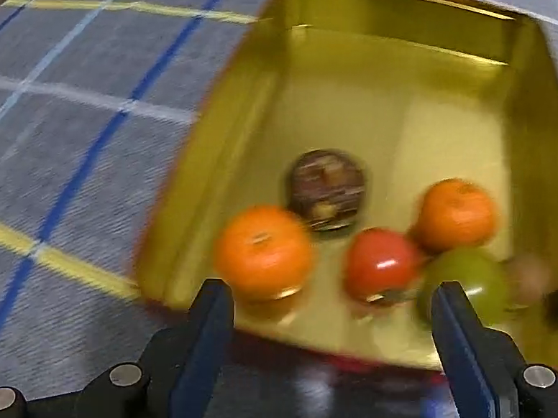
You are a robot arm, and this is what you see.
Say the red tomato at (x=380, y=263) is blown rightward. Does it drift toward the edge or the middle of the image? Answer in JSON.
Answer: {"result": "the edge"}
To get the red tomato at (x=380, y=263) more centred, should the arm rotate the camera a bit right? Answer in JSON.
Answer: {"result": "yes"}
